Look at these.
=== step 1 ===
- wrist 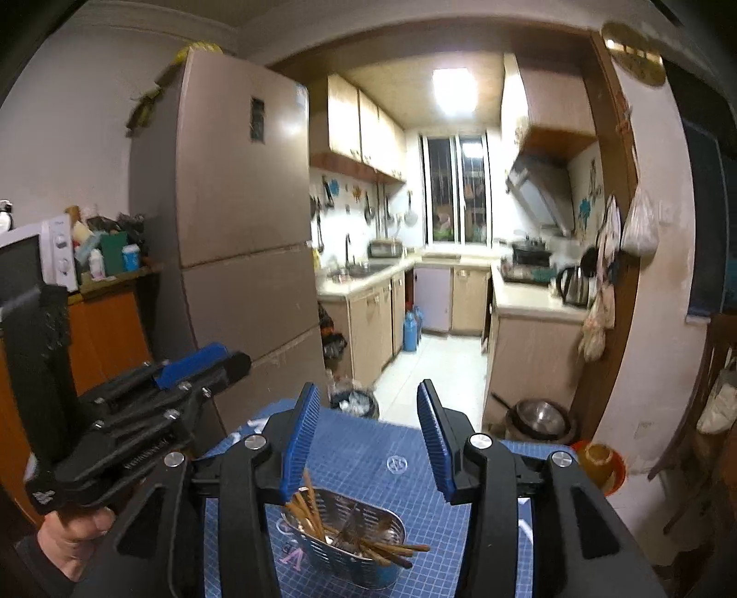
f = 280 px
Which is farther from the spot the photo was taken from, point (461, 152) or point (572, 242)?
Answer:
point (461, 152)
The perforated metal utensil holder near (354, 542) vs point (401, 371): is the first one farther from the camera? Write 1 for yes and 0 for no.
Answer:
0
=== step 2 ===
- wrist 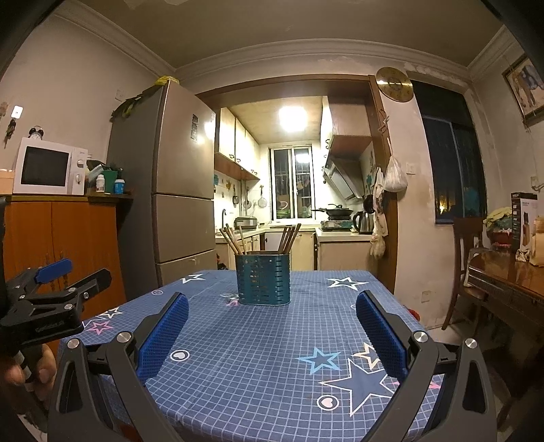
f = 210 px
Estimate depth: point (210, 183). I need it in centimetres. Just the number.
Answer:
139.2
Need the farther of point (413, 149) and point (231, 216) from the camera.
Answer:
point (231, 216)
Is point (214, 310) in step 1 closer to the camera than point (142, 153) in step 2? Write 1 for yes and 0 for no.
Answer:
1
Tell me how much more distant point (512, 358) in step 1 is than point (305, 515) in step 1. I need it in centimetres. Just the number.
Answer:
99.5
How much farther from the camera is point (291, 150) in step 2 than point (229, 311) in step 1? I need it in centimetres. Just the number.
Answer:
287.4
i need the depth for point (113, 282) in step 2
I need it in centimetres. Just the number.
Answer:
85.1
